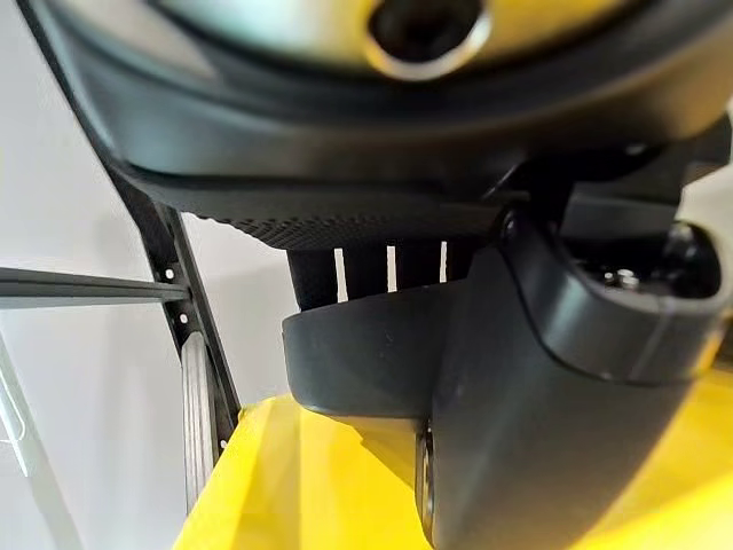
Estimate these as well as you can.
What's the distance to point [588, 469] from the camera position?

6.7 centimetres

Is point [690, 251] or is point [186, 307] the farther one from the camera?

point [186, 307]

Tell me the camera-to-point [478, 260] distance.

7.1 centimetres

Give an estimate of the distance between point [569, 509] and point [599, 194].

6.4 centimetres

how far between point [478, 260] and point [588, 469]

4.5 centimetres

